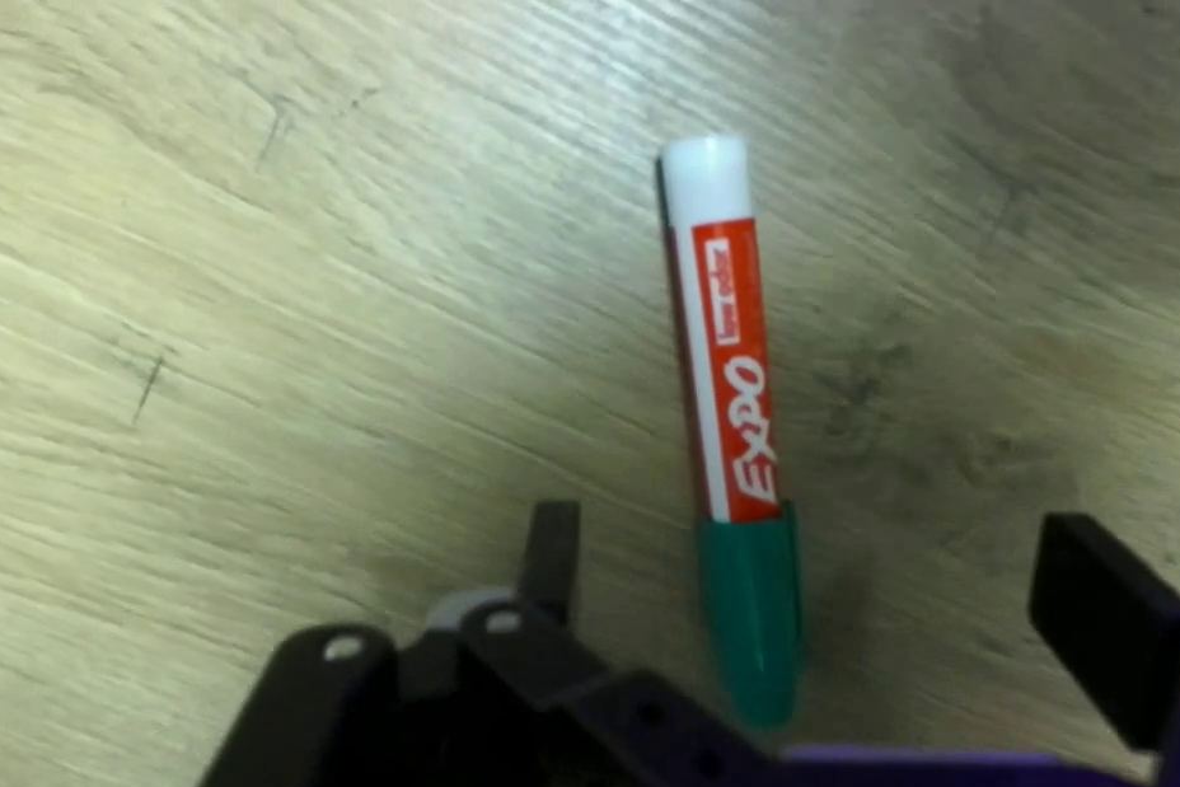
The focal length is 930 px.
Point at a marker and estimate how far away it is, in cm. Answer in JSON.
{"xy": [747, 525], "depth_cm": 20.6}
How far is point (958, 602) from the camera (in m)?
0.228
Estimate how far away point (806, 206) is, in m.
0.207
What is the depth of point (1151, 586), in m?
0.130
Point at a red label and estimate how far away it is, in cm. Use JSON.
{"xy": [725, 239], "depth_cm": 19.6}
